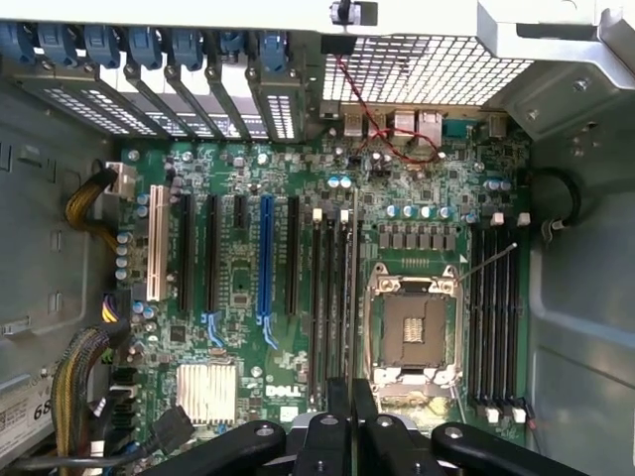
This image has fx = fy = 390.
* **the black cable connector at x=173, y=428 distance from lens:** 9.9 inches
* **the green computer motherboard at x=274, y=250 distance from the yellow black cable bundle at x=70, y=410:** 6.4 inches
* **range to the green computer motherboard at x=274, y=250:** 12.0 inches
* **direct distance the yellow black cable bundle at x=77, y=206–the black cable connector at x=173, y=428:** 6.0 inches
